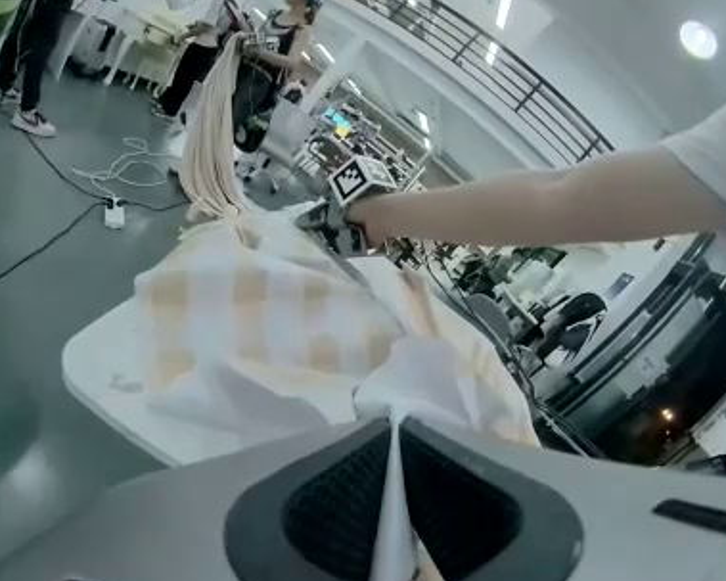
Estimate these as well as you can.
**Using depth, how far is pixel column 612, row 288 from pixel column 171, row 223? In centimeters, please.**
477

**Work out how far pixel column 594, row 81 is from the camera's viewpoint. In centimeters, please.**
305

**How far do you reckon pixel column 636, row 453 is from pixel column 594, row 81? In centimeters, please.**
517

**How far is pixel column 612, row 288 from where the picture was taken? In centimeters, please.**
313

**How much larger is the depth of pixel column 636, row 453 than that of pixel column 171, row 223? In centimeters, please.**
50

**Which is closer to the camera if you compare pixel column 223, row 152 and pixel column 495, row 64?**
pixel column 223, row 152

**Estimate the real-world distance between pixel column 228, row 64 and pixel column 223, row 152. In centimeters, please.**
58

**pixel column 228, row 64 further than 70 cm from cam
Answer yes or no.**
Yes.

